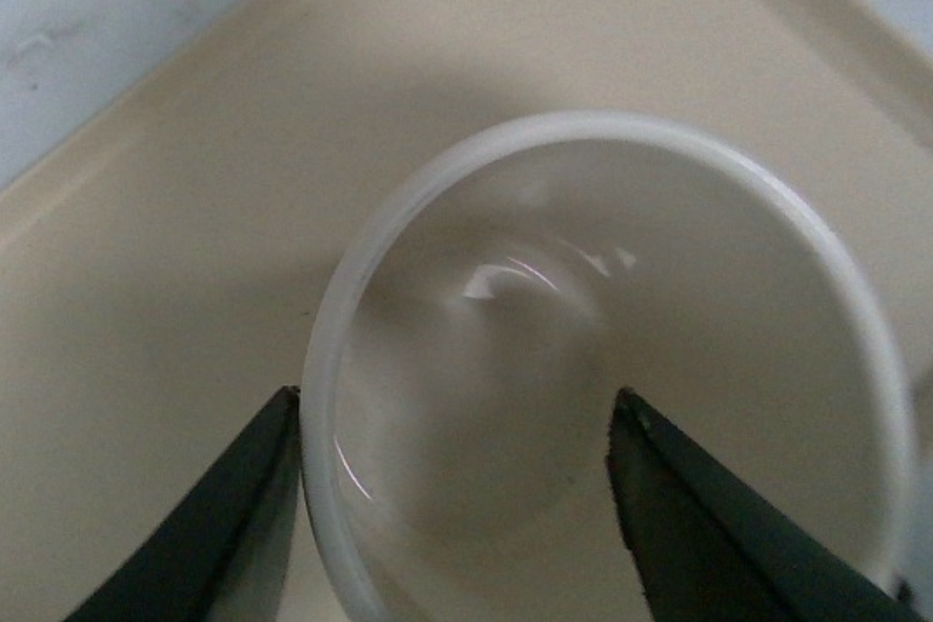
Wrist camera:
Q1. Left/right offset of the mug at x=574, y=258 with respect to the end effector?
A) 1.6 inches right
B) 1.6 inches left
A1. A) 1.6 inches right

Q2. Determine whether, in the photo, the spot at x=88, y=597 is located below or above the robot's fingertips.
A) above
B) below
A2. B) below

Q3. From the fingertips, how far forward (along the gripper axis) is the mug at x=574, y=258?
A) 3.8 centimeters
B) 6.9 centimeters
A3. B) 6.9 centimeters

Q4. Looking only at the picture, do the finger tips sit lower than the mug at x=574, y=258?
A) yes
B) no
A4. A) yes

